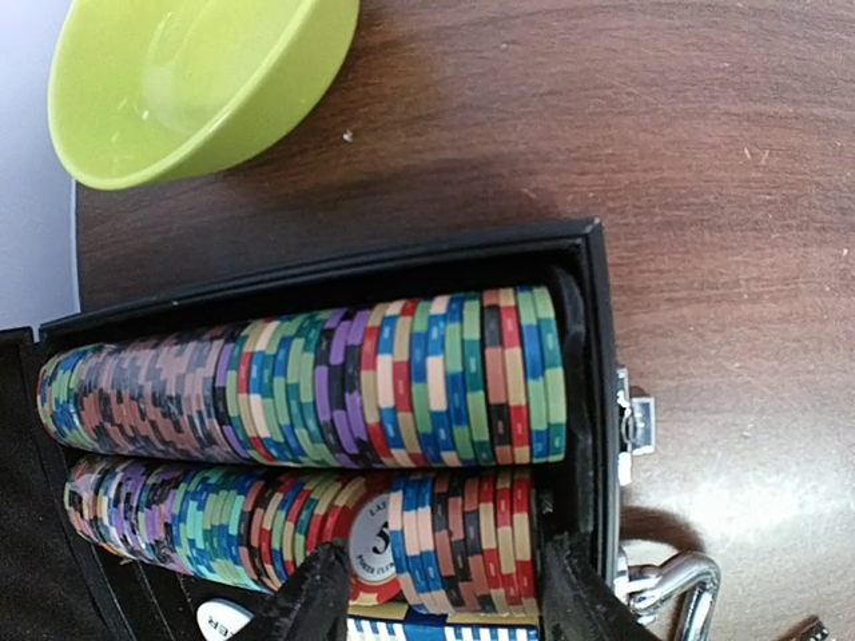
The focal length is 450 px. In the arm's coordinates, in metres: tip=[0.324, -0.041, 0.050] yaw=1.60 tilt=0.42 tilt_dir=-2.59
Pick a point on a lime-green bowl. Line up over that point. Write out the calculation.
Lime-green bowl: at (167, 90)
Going straight down, the gripper lands at: (444, 563)
Error right in the picture ≈ -0.107 m
Error up in the picture ≈ 0.139 m
Picture right, in the arm's axes = (cos(yaw), sin(yaw)) = (cos(1.60), sin(1.60)) = (-0.029, 1.000)
Picture up, in the arm's axes = (-sin(yaw), cos(yaw)) = (-1.000, -0.029)
Move = error right · picture right + error up · picture up = -0.107 · (-0.029, 1.000) + 0.139 · (-1.000, -0.029) = (-0.136, -0.111) m
New position = tip + move = (0.324, -0.041) + (-0.136, -0.111) = (0.188, -0.152) m
Length of the move = √((-0.136)² + (-0.111)²) = 0.176 m
Lined up before moving (within 0.02 m)? 0.176 ≥ 0.02, so no
